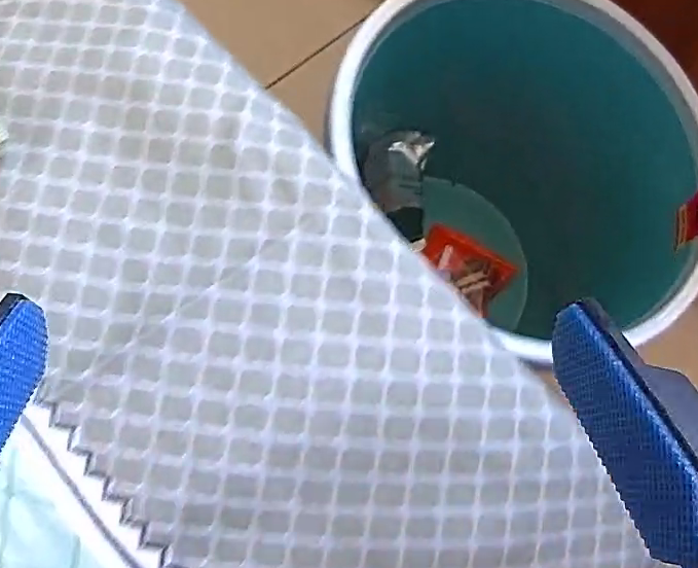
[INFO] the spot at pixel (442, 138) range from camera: 50.4 centimetres
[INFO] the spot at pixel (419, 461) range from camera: 20.7 centimetres
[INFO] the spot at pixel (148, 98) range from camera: 22.5 centimetres
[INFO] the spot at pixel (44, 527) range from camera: 18.2 centimetres
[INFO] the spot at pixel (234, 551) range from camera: 19.2 centimetres
